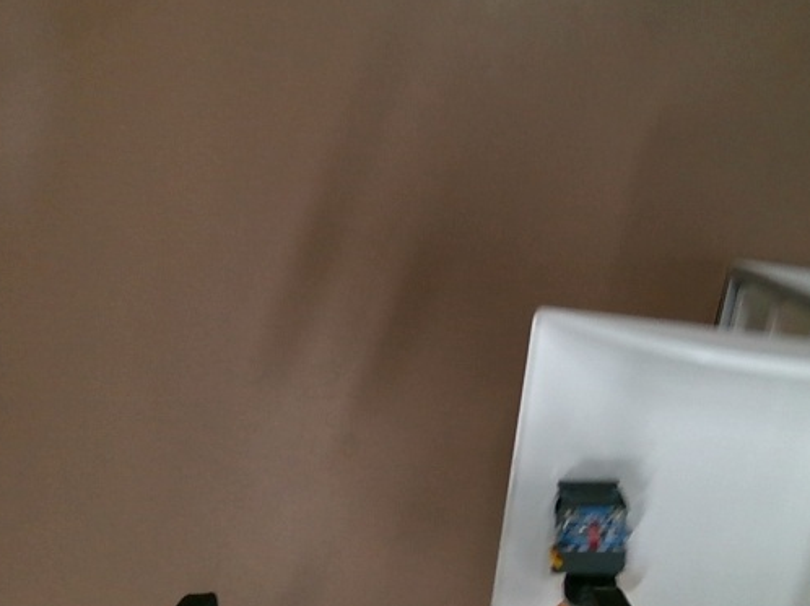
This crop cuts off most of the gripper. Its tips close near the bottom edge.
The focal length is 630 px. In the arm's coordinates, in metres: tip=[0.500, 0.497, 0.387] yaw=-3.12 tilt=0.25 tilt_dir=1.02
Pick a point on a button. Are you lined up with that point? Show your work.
Button: pixel (591, 528)
Going straight down, the gripper lands at: (492, 295)
Offset right in the image ≈ 0.064 m
Offset up in the image ≈ -0.067 m
Image right, in the arm's axes = (cos(yaw), sin(yaw)) = (cos(-3.12), sin(-3.12)) = (-1.000, -0.022)
Image up, in the arm's axes = (-sin(yaw), cos(yaw)) = (0.022, -1.000)
Move = offset right × image right + offset up × image up = 0.064 × (-1.000, -0.022) + (-0.067) × (0.022, -1.000) = (-0.065, 0.066) m
New position = tip + move = (0.500, 0.497) + (-0.065, 0.066) = (0.435, 0.563) m
Length of the move = √((-0.065)² + 0.066²) = 0.093 m
Lined up (within 0.02 m)? 0.093 ≥ 0.02, so no
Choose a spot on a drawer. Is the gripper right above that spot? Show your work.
Drawer: pixel (737, 467)
Going straight down, the gripper lands at: (492, 295)
Offset right in the image ≈ 0.136 m
Offset up in the image ≈ -0.039 m
Image right, in the arm's axes = (cos(yaw), sin(yaw)) = (cos(-3.12), sin(-3.12)) = (-1.000, -0.022)
Image up, in the arm's axes = (-sin(yaw), cos(yaw)) = (0.022, -1.000)
Move = offset right × image right + offset up × image up = 0.136 × (-1.000, -0.022) + (-0.039) × (0.022, -1.000) = (-0.137, 0.036) m
New position = tip + move = (0.500, 0.497) + (-0.137, 0.036) = (0.363, 0.533) m
Length of the move = √((-0.137)² + 0.036²) = 0.142 m
Lined up (within 0.02 m)? 0.142 ≥ 0.02, so no
